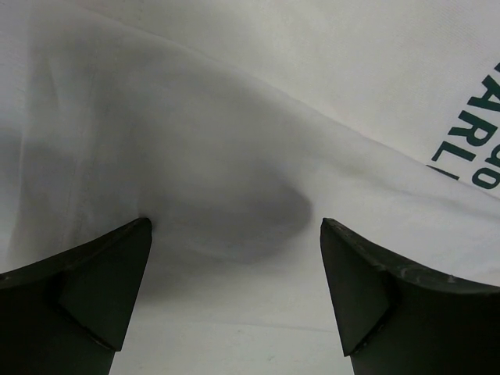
Relative to my fingertips, how far to the side is the text at (469, 141)? right: 126 mm
Would moving the gripper 24 mm in its pointing direction leave it still before the text at (469, 141)? yep
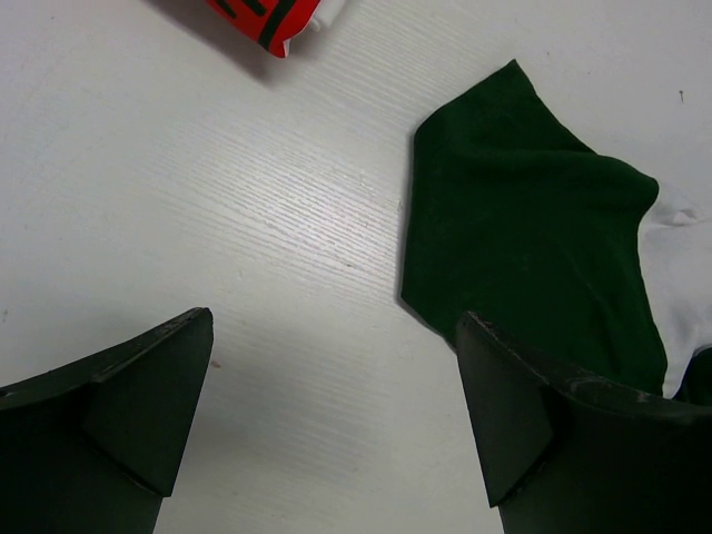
Relative to my fingertips, how far to the side is the red-and-white t-shirt at (273, 17)? left: 34 mm
Would moving the gripper 60 mm in its pointing direction leave it still before the green t-shirt at (523, 223)? yep
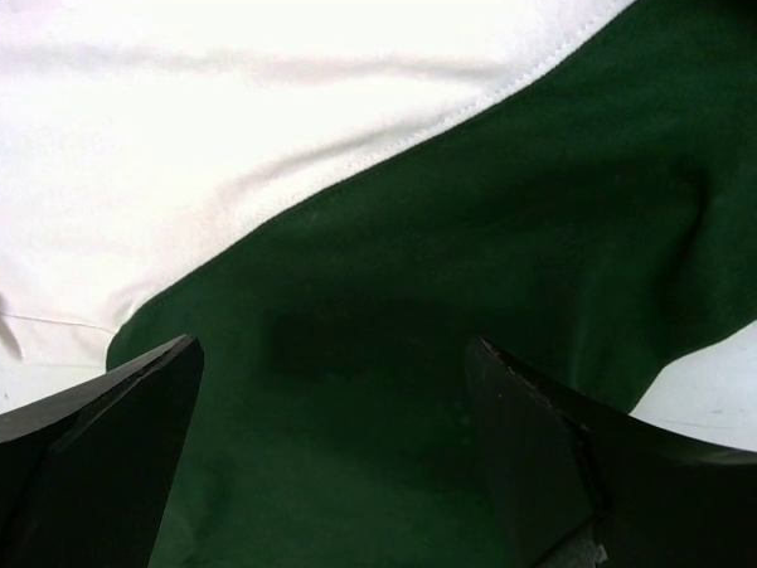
Relative to my fingertips, how far to the side is the green cloth at (367, 399)? right: 11 mm
Would moving the gripper 45 mm in its pointing direction leave it still before the white hem at (203, 135)? yep
